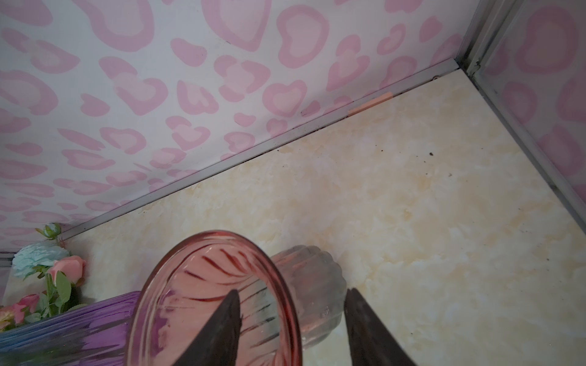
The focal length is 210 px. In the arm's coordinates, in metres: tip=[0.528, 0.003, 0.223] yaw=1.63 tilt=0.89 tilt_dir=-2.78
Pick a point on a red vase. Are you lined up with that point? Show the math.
Red vase: pixel (203, 240)
Going straight down, the gripper lands at: (288, 300)
Error right in the picture ~ -0.048 m
Error up in the picture ~ 0.027 m
Picture right, in the arm's axes = (cos(yaw), sin(yaw)) = (cos(1.63), sin(1.63)) = (-0.059, 0.998)
Picture up, in the arm's axes = (-sin(yaw), cos(yaw)) = (-0.998, -0.059)
Move = error right * picture right + error up * picture up = -0.048 * (-0.059, 0.998) + 0.027 * (-0.998, -0.059) = (-0.024, -0.049) m
New position = tip + move = (0.528, 0.003) + (-0.024, -0.049) = (0.504, -0.046) m
Length of the move = sqrt((-0.024)**2 + (-0.049)**2) = 0.055 m
Lined up (within 0.02 m)? 0.055 >= 0.02, so no
